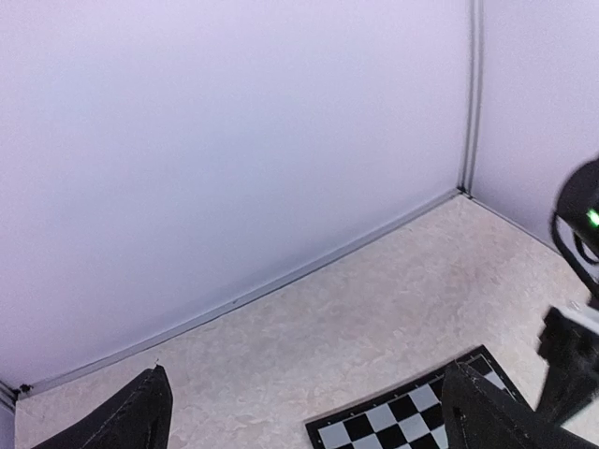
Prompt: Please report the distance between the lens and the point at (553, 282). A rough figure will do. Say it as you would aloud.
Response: Four hundred ninety-three millimetres

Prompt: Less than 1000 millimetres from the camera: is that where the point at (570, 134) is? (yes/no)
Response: Yes

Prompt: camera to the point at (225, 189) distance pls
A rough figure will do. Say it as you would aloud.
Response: Five hundred two millimetres

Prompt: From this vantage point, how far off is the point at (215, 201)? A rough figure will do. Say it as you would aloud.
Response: Five hundred three millimetres

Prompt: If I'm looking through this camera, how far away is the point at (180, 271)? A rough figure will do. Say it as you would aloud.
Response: Five hundred thirty millimetres

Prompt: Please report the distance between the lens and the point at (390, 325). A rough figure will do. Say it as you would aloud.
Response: Four hundred ninety-nine millimetres

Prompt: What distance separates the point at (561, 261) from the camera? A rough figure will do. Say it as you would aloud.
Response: Five hundred thirty-one millimetres

